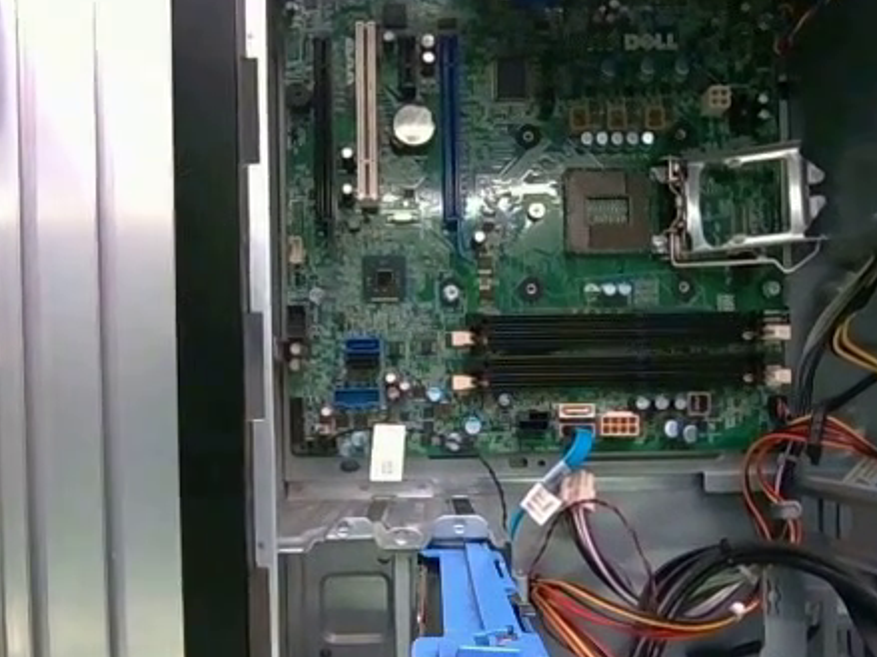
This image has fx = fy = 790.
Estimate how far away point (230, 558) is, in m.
0.230
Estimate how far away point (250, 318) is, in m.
0.235
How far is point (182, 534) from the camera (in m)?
0.229
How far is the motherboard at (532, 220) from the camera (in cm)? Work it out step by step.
Real span ≈ 22.0 cm
Opposite edges: (531, 2), (534, 449)
Span in the image = √((534 − 531)² + (449 − 2)²) = 447 px
Distance from the camera = focal length × real span / span in the image = 790 × 22.0 / 447 = 38.9 cm
